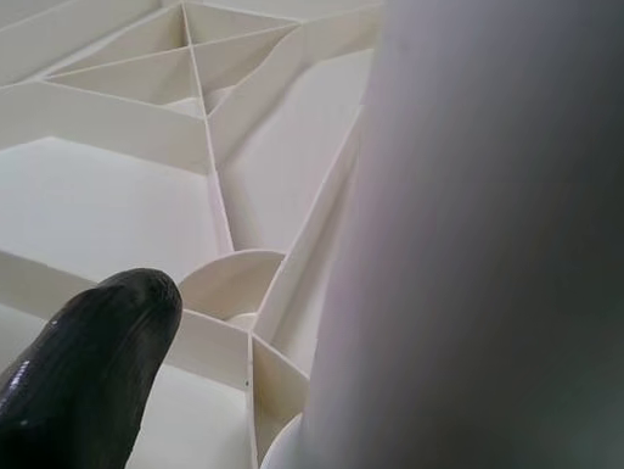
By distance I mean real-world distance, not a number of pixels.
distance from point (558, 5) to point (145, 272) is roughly 71 mm
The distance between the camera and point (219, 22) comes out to 348 mm.
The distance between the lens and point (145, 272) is 86 mm.
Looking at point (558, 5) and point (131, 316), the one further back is point (131, 316).
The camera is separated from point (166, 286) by 86 mm.
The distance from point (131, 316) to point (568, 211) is 60 mm.
